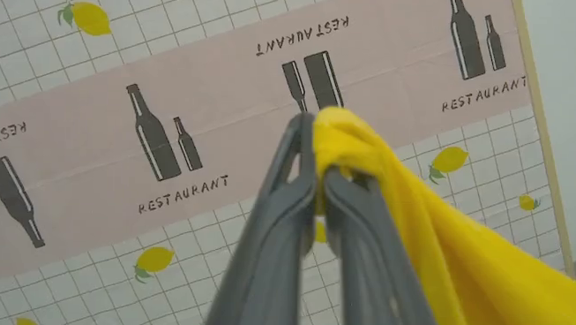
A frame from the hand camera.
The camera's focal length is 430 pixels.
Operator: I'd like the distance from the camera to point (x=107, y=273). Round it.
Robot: 84 cm
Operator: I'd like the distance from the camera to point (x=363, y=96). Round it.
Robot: 77 cm
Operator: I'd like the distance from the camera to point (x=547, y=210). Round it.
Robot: 87 cm
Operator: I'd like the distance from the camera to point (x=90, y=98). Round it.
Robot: 73 cm
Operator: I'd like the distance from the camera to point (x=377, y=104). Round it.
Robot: 77 cm
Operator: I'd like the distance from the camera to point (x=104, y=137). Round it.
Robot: 76 cm
